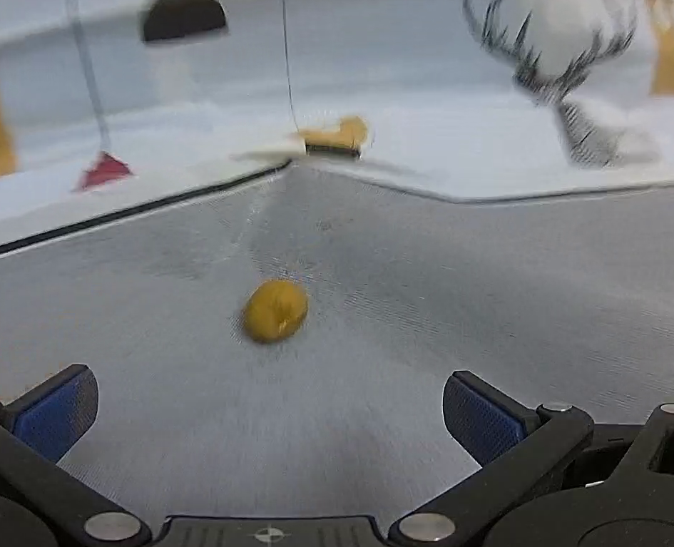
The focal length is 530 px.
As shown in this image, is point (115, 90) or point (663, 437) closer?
point (663, 437)

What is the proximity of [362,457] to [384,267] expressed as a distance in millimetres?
96

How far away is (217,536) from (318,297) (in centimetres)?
19.1

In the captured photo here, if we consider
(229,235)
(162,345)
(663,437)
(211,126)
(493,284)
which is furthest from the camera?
(211,126)

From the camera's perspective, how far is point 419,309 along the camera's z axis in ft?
0.799

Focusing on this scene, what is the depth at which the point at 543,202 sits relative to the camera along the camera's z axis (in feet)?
0.864

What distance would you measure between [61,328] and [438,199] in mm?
193

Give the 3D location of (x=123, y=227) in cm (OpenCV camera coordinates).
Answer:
(-11.3, -2.4, 26.7)

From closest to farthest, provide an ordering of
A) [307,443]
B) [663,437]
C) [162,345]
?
[663,437] → [307,443] → [162,345]

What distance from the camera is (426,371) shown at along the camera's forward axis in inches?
8.69

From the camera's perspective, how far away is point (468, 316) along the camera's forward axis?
24.0 cm

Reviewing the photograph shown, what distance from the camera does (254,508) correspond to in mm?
176

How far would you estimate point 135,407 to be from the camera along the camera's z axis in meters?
0.201

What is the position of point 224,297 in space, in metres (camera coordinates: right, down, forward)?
(-0.052, 0.011, 0.245)

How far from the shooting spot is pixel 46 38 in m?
0.302

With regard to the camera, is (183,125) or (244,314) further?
(183,125)

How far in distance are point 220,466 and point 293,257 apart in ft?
0.365

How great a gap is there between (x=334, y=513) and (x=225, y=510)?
3.9 cm

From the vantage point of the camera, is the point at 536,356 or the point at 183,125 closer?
the point at 536,356

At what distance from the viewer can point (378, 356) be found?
226mm

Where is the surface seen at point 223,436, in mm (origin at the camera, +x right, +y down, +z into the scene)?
(-43, 63, 196)

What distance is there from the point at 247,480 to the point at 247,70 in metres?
0.286

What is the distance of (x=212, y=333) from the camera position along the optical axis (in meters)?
0.231
